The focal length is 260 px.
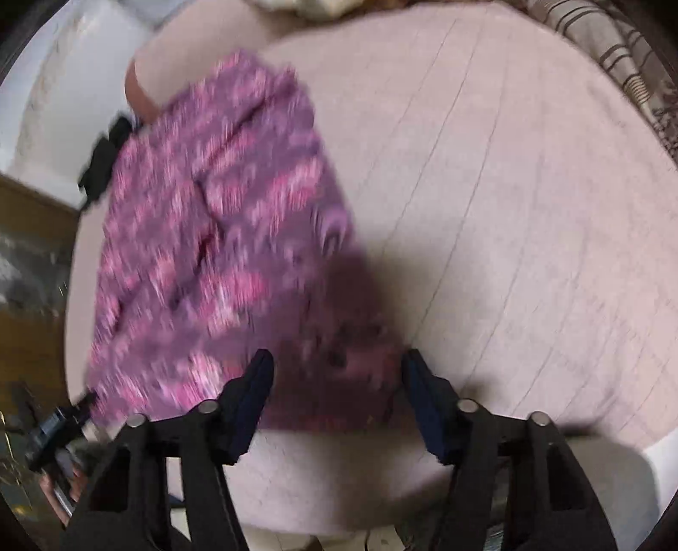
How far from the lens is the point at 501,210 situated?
132 millimetres

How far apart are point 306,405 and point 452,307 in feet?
0.339

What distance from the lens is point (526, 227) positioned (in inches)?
4.85

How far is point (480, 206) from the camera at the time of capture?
13.8 centimetres

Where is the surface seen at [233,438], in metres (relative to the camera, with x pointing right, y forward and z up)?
(-0.031, 0.063, -0.048)

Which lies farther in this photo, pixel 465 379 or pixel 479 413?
pixel 465 379

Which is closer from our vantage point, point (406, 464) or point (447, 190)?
point (406, 464)

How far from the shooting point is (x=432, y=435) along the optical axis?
0.233 feet

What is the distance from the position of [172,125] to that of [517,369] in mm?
498

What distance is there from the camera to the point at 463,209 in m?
0.142

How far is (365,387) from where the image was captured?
0.449ft

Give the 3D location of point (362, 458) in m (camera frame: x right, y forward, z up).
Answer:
(0.014, 0.126, -0.107)

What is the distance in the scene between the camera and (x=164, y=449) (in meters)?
0.054

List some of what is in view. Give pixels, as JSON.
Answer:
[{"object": "garment", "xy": [211, 237]}]

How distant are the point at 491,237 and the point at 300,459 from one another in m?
0.180

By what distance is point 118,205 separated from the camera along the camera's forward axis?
0.320 m

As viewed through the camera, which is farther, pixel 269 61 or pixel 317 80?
pixel 269 61

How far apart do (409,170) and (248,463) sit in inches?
9.37
